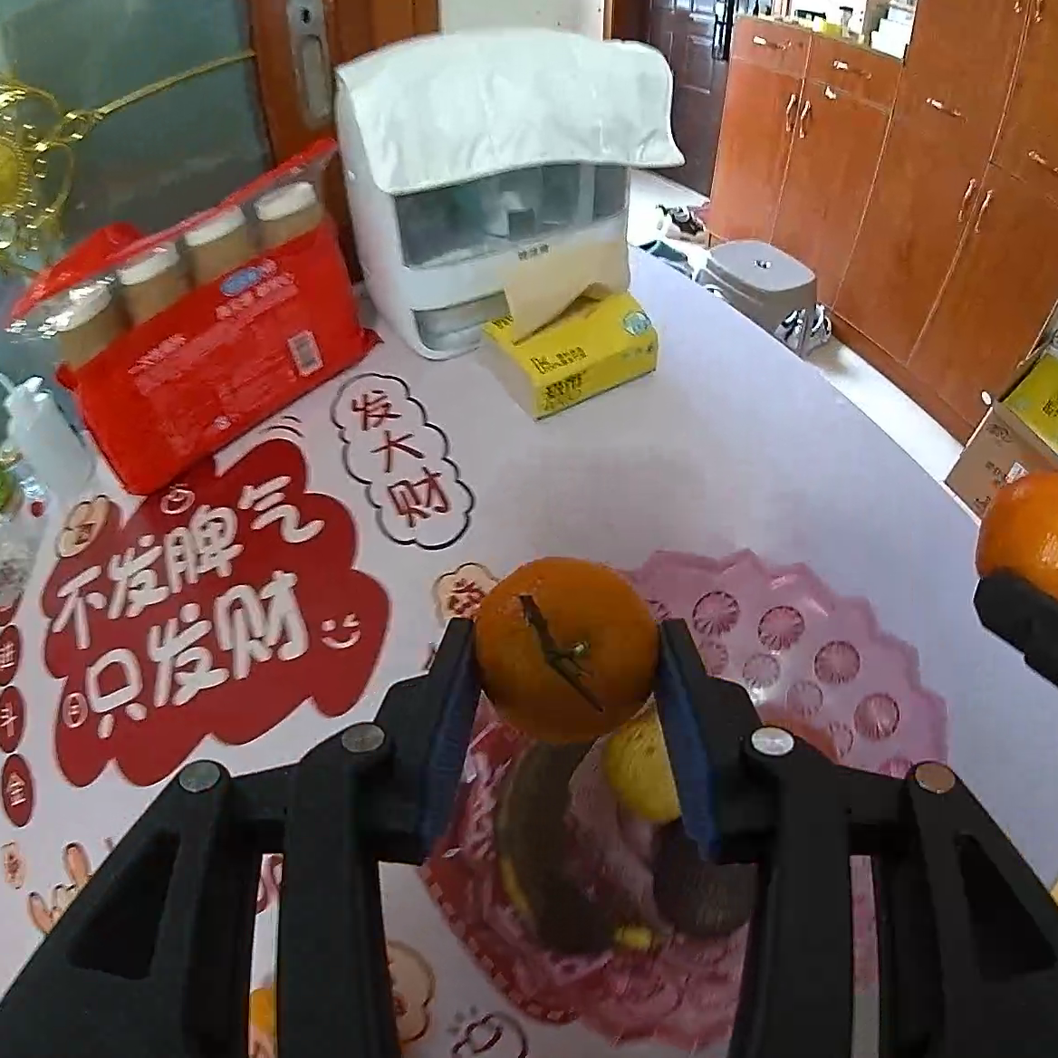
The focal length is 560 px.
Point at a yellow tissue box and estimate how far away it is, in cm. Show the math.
Pixel: (576, 352)
Edges: (498, 376), (656, 328)
Span in the image = √((656 - 498)² + (376 - 328)²) = 165 px
Actual span ≈ 14.7 cm
Distance from the camera = focal length · actual span / span in the image = 560 · 14.7 / 165 = 49.9 cm
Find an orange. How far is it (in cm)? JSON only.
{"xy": [567, 649], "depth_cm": 9.8}
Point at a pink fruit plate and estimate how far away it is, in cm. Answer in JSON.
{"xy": [825, 660], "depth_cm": 30.0}
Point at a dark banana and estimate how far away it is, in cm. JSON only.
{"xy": [553, 860], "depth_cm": 21.3}
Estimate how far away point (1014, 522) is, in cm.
11.1
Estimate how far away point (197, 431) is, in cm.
42.1
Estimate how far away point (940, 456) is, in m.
1.469
